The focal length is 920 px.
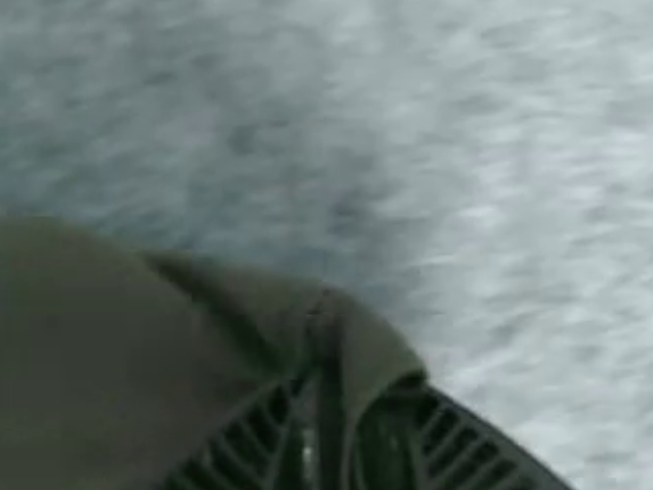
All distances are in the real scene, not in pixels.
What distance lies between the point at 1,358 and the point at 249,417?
38 millimetres

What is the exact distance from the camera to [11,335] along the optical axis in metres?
0.133

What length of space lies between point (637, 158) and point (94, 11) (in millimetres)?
84

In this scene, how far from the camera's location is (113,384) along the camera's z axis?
0.431 ft

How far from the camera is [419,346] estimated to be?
0.448ft

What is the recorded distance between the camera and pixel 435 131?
0.449ft

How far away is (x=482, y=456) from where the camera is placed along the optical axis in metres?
0.108

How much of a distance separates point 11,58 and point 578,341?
9.5 cm

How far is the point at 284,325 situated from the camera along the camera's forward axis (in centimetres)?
12.7

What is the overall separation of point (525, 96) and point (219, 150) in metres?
0.046

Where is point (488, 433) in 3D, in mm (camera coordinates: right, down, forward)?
(19, 23, 110)

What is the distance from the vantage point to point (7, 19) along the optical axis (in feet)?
0.478

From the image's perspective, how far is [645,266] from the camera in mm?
132

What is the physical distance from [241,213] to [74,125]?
28 mm

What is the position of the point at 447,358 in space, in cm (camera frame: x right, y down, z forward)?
(1.8, 1.7, 13.6)

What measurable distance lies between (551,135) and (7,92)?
8.2 centimetres

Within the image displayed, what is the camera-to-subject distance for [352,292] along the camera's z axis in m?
0.138

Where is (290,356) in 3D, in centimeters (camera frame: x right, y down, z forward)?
(-0.5, 1.5, 12.7)
